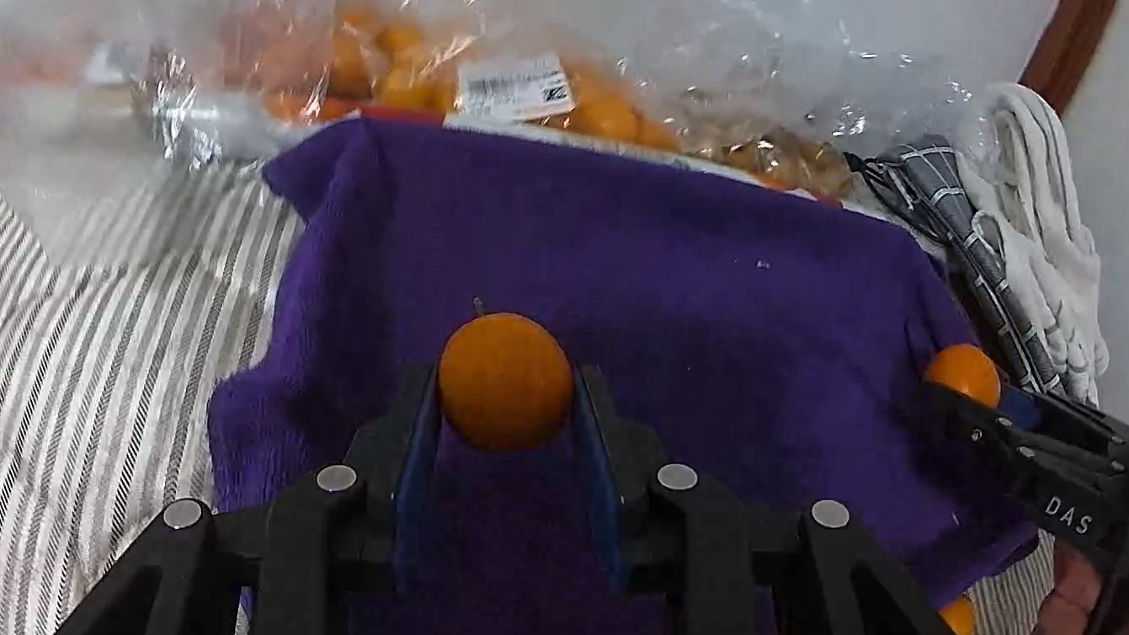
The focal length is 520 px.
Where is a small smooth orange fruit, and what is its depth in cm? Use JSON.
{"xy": [505, 379], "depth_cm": 10.5}
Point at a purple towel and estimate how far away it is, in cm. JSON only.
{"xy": [772, 330], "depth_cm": 21.0}
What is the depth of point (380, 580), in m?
0.065
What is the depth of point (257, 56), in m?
0.200
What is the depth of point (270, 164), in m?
0.180
